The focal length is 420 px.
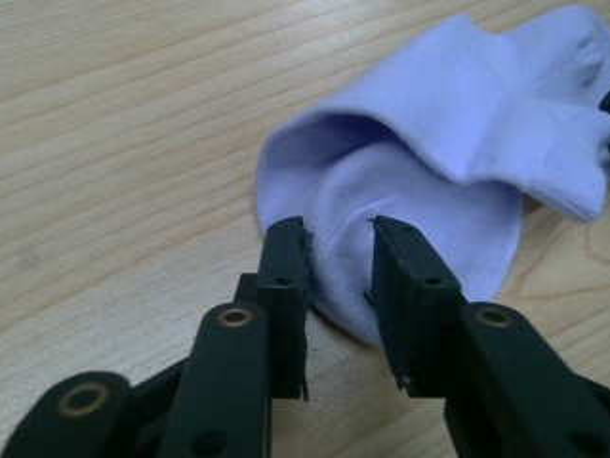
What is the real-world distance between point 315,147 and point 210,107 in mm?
53

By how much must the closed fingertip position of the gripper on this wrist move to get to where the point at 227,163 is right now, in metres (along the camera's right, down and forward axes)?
(-0.031, -0.028, 0.014)

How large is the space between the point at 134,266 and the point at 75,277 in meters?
0.016

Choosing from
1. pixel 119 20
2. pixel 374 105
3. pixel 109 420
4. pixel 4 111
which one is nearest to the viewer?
pixel 109 420

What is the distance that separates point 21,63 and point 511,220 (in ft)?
0.537

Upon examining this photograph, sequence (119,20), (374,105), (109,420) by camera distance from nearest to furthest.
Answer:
(109,420) → (374,105) → (119,20)

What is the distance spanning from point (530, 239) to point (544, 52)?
6.7 cm

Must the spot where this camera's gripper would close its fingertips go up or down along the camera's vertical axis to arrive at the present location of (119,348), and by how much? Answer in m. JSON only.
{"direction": "down", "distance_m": 0.023}

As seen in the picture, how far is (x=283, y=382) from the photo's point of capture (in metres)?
0.075

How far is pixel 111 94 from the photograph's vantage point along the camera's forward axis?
137mm

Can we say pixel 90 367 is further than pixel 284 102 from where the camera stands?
No

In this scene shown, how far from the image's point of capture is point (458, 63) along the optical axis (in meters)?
0.129

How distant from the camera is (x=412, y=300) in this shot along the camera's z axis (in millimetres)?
71

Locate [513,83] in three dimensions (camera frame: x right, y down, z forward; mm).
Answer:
(65, -46, 130)

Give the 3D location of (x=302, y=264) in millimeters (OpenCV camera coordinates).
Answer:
(-1, 7, 78)

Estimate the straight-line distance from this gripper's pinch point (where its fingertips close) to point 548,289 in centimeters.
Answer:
6.2

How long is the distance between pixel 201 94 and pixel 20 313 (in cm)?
8.5

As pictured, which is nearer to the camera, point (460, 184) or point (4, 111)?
point (460, 184)

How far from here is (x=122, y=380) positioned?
2.25 inches

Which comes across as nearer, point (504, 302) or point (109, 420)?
point (109, 420)

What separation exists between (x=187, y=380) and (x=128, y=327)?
0.059m

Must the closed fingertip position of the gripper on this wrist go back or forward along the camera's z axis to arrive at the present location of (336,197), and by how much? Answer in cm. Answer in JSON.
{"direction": "back", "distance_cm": 1.9}

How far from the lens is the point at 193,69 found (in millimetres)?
143

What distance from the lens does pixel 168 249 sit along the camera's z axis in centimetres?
11.5

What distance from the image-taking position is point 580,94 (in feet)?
0.462

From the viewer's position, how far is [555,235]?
0.124m

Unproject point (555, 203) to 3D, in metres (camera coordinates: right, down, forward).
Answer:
(0.062, -0.006, 0.103)
